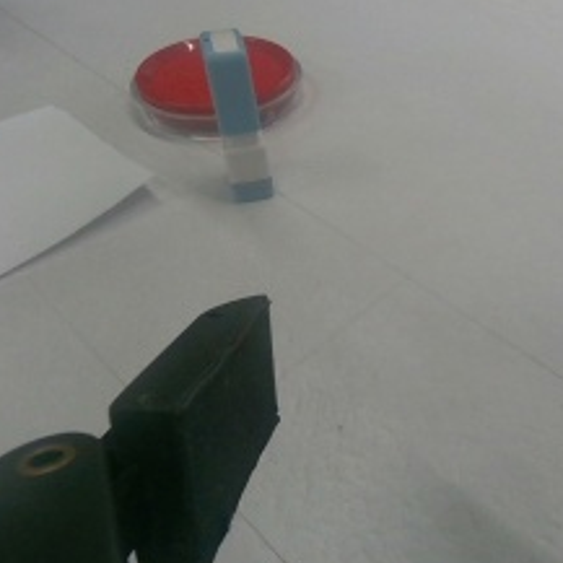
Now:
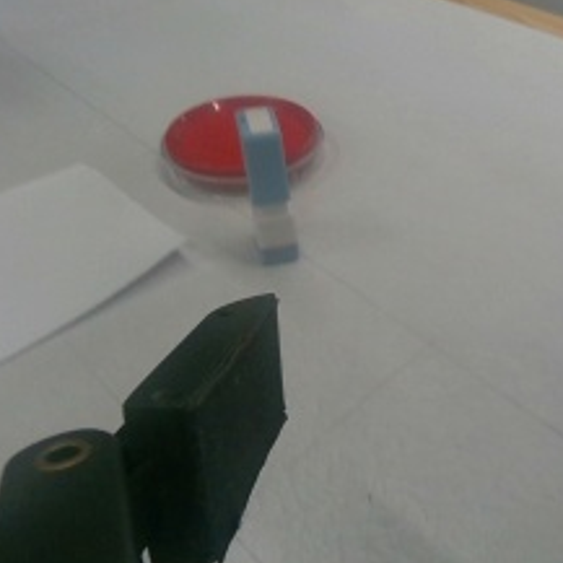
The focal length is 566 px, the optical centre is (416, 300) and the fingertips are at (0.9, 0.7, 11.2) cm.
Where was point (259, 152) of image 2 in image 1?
[222, 74]
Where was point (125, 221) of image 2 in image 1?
[92, 160]
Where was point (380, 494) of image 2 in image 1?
[350, 424]
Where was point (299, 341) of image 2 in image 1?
[271, 275]
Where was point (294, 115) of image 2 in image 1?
[269, 53]
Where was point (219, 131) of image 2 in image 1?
[191, 70]
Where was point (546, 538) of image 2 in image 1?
[524, 467]
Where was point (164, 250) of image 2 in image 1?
[132, 187]
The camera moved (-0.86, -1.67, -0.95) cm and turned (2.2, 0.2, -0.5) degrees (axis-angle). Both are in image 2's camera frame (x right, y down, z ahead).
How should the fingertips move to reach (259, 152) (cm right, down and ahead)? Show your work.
In image 1: (222, 74)
Lens distortion: small
Corrected for the turn = (222, 74) rotated by (-2.2, -0.2, 0.5) degrees = (224, 97)
Parallax in y = 97 - 152 = -55 px
Pixels from centre = 97 - 300 = -203 px
Depth = (focal length × move down - pixels from centre × move ahead) / parallax = (566 × (-1.67) - (-203) × (-0.95)) / (-55) = (-945.22 - 192.85) / (-55) = -1138.07 / (-55) = 20.7 cm
Right of the camera = (x - centre x) × depth / focal length = (259 - 416) × 20.7 / 566 = -5.7 cm
Down from the camera = (y - centre y) × depth / focal length = (152 - 300) × 20.7 / 566 = -5.4 cm
From the fingertips = (right, down, depth) - fingertips = (-5.7, -5.4, 20.7) - (0.9, 0.7, 11.2) = (-6.6, -6.1, 9.5) cm
Between the fingers? no
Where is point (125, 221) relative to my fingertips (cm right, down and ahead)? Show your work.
In image 1: (92, 160)
Lens distortion: small
Corrected for the turn = (92, 160) rotated by (-2.2, -0.2, 0.5) degrees = (93, 180)
Parallax in y = 180 - 221 = -41 px
Pixels from centre = 180 - 300 = -120 px
Depth = (focal length × move down - pixels from centre × move ahead) / parallax = (566 × (-1.67) - (-120) × (-0.95)) / (-41) = (-945.22 - 114) / (-41) = -1059.22 / (-41) = 25.8 cm
Right of the camera = (x - centre x) × depth / focal length = (125 - 416) × 25.8 / 566 = -13.3 cm
Down from the camera = (y - centre y) × depth / focal length = (221 - 300) × 25.8 / 566 = -3.6 cm
From the fingertips = (right, down, depth) - fingertips = (-13.3, -3.6, 25.8) - (0.9, 0.7, 11.2) = (-14.2, -4.3, 14.6) cm
Between the fingers? no
